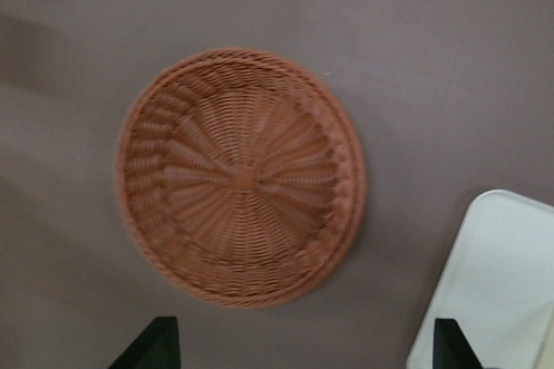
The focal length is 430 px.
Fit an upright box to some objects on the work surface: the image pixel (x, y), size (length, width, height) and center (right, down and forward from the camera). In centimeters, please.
1. brown wicker basket: [241, 177], [28.4, 28.1, 5.9], [-3.8, -0.5, 52.3] cm

